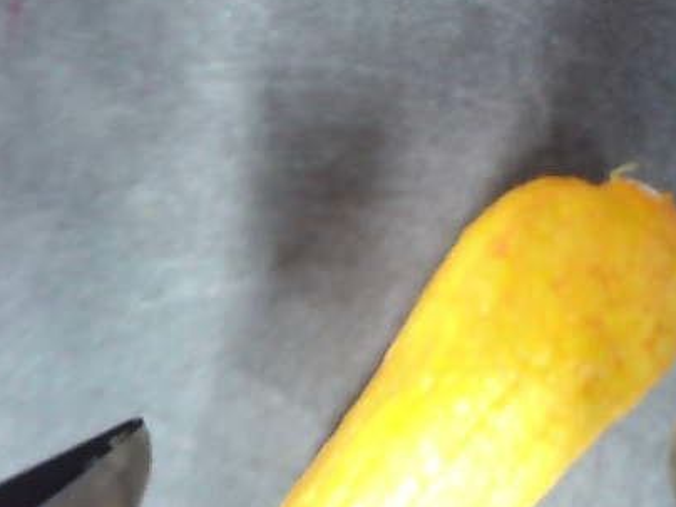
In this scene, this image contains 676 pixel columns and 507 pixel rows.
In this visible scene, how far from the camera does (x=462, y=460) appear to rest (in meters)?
0.120

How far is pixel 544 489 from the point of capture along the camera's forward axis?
0.100 metres

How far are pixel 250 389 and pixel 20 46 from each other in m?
0.089

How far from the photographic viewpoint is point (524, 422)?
0.396ft

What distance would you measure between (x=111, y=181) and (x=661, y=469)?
0.445 feet

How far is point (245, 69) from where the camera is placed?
0.163 m

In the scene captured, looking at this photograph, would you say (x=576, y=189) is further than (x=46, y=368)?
No

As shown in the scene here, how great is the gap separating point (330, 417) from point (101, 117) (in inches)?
3.25

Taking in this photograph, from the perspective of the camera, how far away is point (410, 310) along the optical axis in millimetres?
162

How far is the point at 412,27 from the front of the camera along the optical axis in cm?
15.3

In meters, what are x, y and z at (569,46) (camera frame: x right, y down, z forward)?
(0.045, -0.041, 0.146)

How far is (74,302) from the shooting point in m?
0.183

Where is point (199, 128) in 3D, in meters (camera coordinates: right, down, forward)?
(-0.029, -0.027, 0.168)

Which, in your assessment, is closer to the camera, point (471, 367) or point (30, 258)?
point (471, 367)

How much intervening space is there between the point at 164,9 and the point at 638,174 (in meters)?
0.103

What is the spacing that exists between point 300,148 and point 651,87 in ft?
0.236

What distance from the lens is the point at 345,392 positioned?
0.169 m

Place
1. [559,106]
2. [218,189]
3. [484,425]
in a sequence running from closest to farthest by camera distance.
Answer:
[484,425] → [559,106] → [218,189]

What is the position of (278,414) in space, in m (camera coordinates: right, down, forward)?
(-0.014, 0.037, 0.174)

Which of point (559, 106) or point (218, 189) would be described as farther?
point (218, 189)

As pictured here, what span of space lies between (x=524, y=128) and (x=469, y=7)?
0.026 m

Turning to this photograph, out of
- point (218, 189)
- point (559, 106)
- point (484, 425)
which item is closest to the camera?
point (484, 425)

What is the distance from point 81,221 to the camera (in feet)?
0.586
